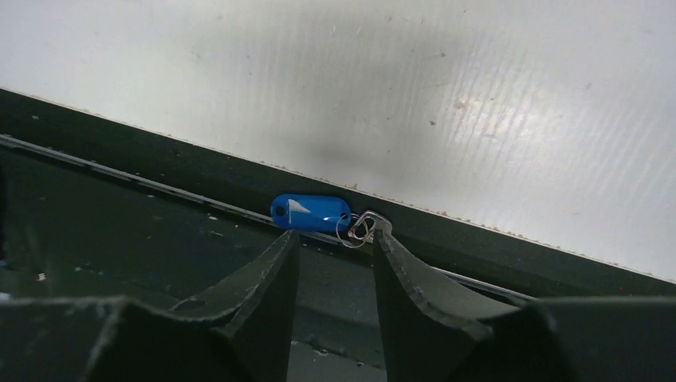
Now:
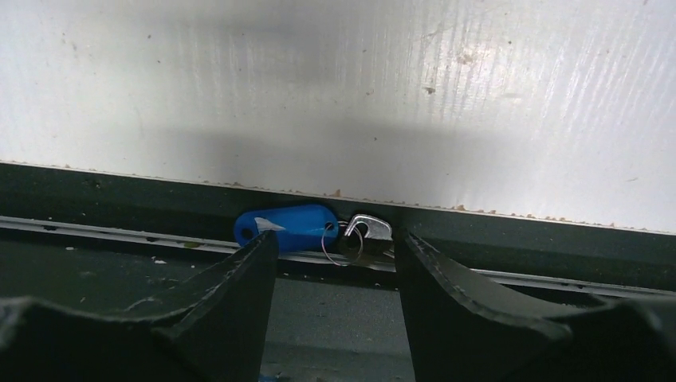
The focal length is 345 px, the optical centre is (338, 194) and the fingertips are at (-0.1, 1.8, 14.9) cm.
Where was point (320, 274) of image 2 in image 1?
[331, 250]
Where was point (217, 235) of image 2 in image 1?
[257, 208]
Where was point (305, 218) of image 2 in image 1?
[326, 206]
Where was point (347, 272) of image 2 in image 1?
[351, 252]
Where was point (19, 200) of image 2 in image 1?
[120, 156]
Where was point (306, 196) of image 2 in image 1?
[331, 186]
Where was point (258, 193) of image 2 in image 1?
[297, 178]
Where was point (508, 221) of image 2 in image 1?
[478, 230]
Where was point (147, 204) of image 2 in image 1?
[211, 175]
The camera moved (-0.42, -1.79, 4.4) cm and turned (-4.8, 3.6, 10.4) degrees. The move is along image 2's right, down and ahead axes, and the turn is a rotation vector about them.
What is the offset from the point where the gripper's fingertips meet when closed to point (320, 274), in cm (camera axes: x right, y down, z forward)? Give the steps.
Match in image 1: (331, 250)
Lens distortion: small
With the camera's turn undone = (331, 250) rotated by (4.8, -3.6, -10.4) degrees = (317, 223)
Shift in y = 223 − 274 = -51 px
Pixels from centre = 223 − 194 = 29 px
Depth = (focal length × move down − pixels from centre × move ahead) ÷ shift = (345 × (-1.79) − 29 × 4.4) ÷ (-51) = (-617.55 − 127.6) ÷ (-51) = -745.15 ÷ (-51) = 14.6 cm
Right of the camera = (x − centre x) × depth ÷ focal length = (320 − 338) × 14.6 ÷ 345 = -0.8 cm
Down from the camera = (y − centre y) × depth ÷ focal length = (274 − 194) × 14.6 ÷ 345 = 3.4 cm
Offset = (right, down, depth) − fingertips = (-0.8, 3.4, 14.6) − (-0.1, 1.8, 14.9) = (-0.7, 1.6, -0.3) cm
Between the fingers? yes
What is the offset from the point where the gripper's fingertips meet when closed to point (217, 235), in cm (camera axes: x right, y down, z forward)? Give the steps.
Match in image 1: (257, 208)
Lens distortion: small
With the camera's turn undone = (257, 208) rotated by (4.8, -3.6, -10.4) degrees = (235, 196)
Shift in y = 196 − 235 = -39 px
Pixels from centre = 196 − 194 = 2 px
Depth = (focal length × move down − pixels from centre × move ahead) ÷ shift = (345 × (-1.79) − 2 × 4.4) ÷ (-39) = (-617.55 − 8.8) ÷ (-39) = -626.35 ÷ (-39) = 16.1 cm
Right of the camera = (x − centre x) × depth ÷ focal length = (217 − 338) × 16.1 ÷ 345 = -5.6 cm
Down from the camera = (y − centre y) × depth ÷ focal length = (235 − 194) × 16.1 ÷ 345 = 1.9 cm
Offset = (right, down, depth) − fingertips = (-5.6, 1.9, 16.1) − (-0.1, 1.8, 14.9) = (-5.5, 0.1, 1.2) cm
Between the fingers? no
